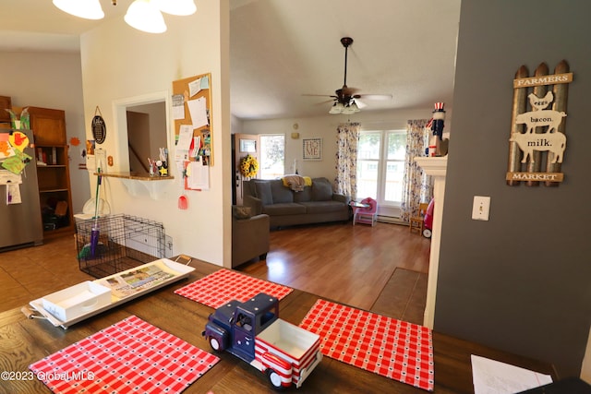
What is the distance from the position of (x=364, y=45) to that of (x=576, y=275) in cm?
329

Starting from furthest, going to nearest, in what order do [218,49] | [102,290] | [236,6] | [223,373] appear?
[236,6] → [218,49] → [102,290] → [223,373]

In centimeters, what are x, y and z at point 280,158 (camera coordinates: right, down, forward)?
(-40, -102, 732)

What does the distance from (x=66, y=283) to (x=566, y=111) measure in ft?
12.7

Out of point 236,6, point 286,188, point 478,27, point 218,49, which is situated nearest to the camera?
point 478,27

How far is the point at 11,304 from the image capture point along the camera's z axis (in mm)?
2348

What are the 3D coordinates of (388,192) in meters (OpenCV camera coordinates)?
(1.98, -0.10, 5.95)

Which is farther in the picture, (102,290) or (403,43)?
(403,43)

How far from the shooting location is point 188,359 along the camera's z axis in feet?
2.57

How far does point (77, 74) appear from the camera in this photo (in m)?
4.62

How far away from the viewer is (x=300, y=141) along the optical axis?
6750 millimetres

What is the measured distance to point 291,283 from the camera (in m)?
2.93

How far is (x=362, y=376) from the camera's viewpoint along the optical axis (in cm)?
74

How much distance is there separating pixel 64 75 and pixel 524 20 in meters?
5.86

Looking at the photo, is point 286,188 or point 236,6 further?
point 286,188

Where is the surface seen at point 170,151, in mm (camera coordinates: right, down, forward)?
(-1272, -460, 2828)

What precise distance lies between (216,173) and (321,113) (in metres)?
4.15

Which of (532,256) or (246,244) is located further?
(246,244)

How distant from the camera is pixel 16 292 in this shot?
258cm

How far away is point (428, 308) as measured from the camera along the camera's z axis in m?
1.74

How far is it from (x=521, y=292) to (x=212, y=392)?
139 cm

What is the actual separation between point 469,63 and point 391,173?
4.74 m

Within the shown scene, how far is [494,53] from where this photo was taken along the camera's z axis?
4.05 feet
